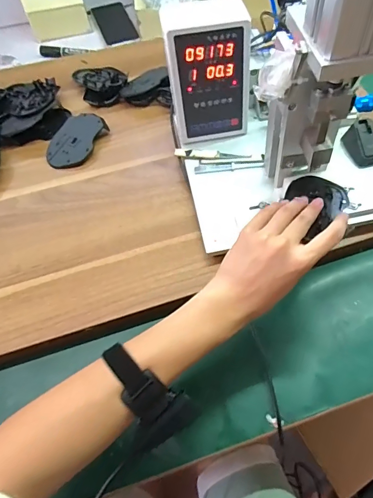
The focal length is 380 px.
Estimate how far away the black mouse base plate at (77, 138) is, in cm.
62.6
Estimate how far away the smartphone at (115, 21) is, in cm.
87.0
